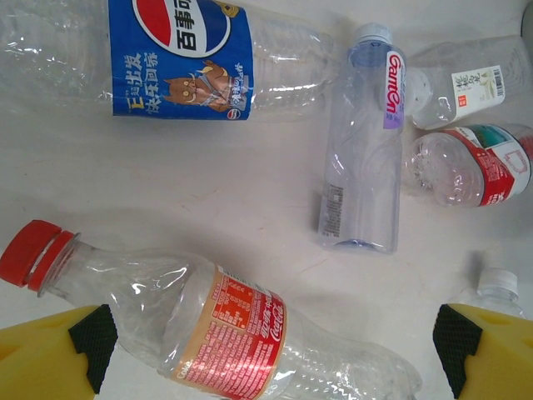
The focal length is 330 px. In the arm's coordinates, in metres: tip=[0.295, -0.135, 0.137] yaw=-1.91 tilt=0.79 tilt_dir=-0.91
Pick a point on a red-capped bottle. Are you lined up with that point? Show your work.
Red-capped bottle: at (207, 324)
Where the gripper would land if lowered straight down: (202, 299)
Error right in the picture: about 0.002 m
Error up in the picture: about -0.012 m
Picture right, in the arm's axes = (cos(yaw), sin(yaw)) = (cos(-1.91), sin(-1.91)) = (-0.333, -0.943)
Picture up, in the arm's axes = (-sin(yaw), cos(yaw)) = (0.943, -0.333)
Move = error right * picture right + error up * picture up = 0.002 * (-0.333, -0.943) + (-0.012) * (0.943, -0.333) = (-0.012, 0.002) m
New position = tip + move = (0.295, -0.135) + (-0.012, 0.002) = (0.283, -0.133) m
Distance to move = sqrt((-0.012)^2 + 0.002^2) = 0.012 m
Lined up (within 0.02 m)? 0.012 < 0.02, so yes
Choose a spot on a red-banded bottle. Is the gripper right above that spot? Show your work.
Red-banded bottle: at (475, 163)
Where the gripper would land if lowered straight down: (202, 299)
Error right in the picture: about 0.227 m
Error up in the picture: about 0.095 m
Picture right, in the arm's axes = (cos(yaw), sin(yaw)) = (cos(-1.91), sin(-1.91)) = (-0.333, -0.943)
Picture up, in the arm's axes = (-sin(yaw), cos(yaw)) = (0.943, -0.333)
Move = error right * picture right + error up * picture up = 0.227 * (-0.333, -0.943) + 0.095 * (0.943, -0.333) = (0.014, -0.246) m
New position = tip + move = (0.295, -0.135) + (0.014, -0.246) = (0.309, -0.381) m
Distance to move = sqrt(0.014^2 + (-0.246)^2) = 0.246 m
Lined up (within 0.02 m)? 0.246 >= 0.02, so no
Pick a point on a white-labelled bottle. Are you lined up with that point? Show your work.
White-labelled bottle: at (466, 87)
Where the gripper would land if lowered straight down: (202, 299)
Error right in the picture: about 0.234 m
Error up in the picture: about 0.167 m
Picture right, in the arm's axes = (cos(yaw), sin(yaw)) = (cos(-1.91), sin(-1.91)) = (-0.333, -0.943)
Picture up, in the arm's axes = (-sin(yaw), cos(yaw)) = (0.943, -0.333)
Move = error right * picture right + error up * picture up = 0.234 * (-0.333, -0.943) + 0.167 * (0.943, -0.333) = (0.080, -0.276) m
New position = tip + move = (0.295, -0.135) + (0.080, -0.276) = (0.375, -0.411) m
Distance to move = sqrt(0.080^2 + (-0.276)^2) = 0.287 m
Lined up (within 0.02 m)? 0.287 >= 0.02, so no
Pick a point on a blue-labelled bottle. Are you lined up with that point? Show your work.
Blue-labelled bottle: at (183, 59)
Where the gripper would land if lowered straight down: (202, 299)
Error right in the picture: about -0.014 m
Error up in the picture: about 0.122 m
Picture right, in the arm's axes = (cos(yaw), sin(yaw)) = (cos(-1.91), sin(-1.91)) = (-0.333, -0.943)
Picture up, in the arm's axes = (-sin(yaw), cos(yaw)) = (0.943, -0.333)
Move = error right * picture right + error up * picture up = -0.014 * (-0.333, -0.943) + 0.122 * (0.943, -0.333) = (0.120, -0.027) m
New position = tip + move = (0.295, -0.135) + (0.120, -0.027) = (0.415, -0.162) m
Distance to move = sqrt(0.120^2 + (-0.027)^2) = 0.123 m
Lined up (within 0.02 m)? 0.123 >= 0.02, so no
